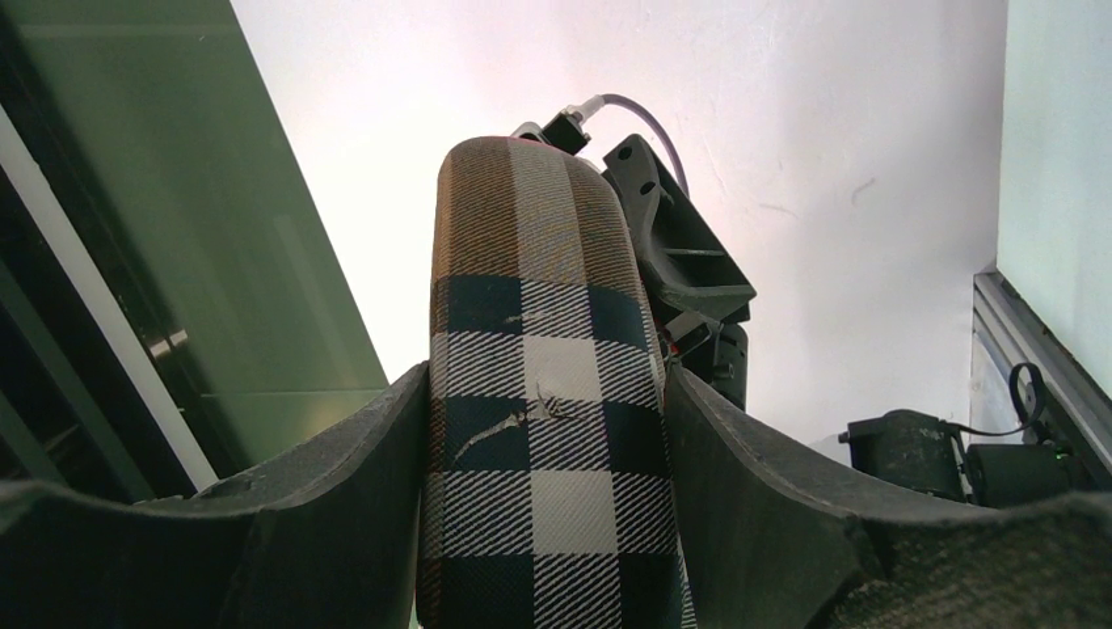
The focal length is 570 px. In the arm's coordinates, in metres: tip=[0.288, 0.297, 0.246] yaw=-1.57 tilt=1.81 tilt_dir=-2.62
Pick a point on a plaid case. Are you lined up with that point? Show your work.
Plaid case: pixel (550, 553)
Where the gripper would land if it went straight down: (637, 378)
Gap right in the image ≈ -0.032 m
Gap up in the image ≈ 0.035 m, after correcting for the viewing angle (in raw pixels, the point is below the landing spot)
Image right, in the arm's axes = (cos(yaw), sin(yaw)) = (cos(-1.57), sin(-1.57)) = (0.001, -1.000)
Image up, in the arm's axes = (-sin(yaw), cos(yaw)) = (1.000, 0.001)
Move = gap right × image right + gap up × image up = -0.032 × (0.001, -1.000) + 0.035 × (1.000, 0.001) = (0.035, 0.032) m
Goal = tip + move = (0.288, 0.297) + (0.035, 0.032) = (0.323, 0.329) m
Distance to move = √(0.035² + 0.032²) = 0.047 m
Lined up (within 0.02 m)? 0.047 ≥ 0.02, so no
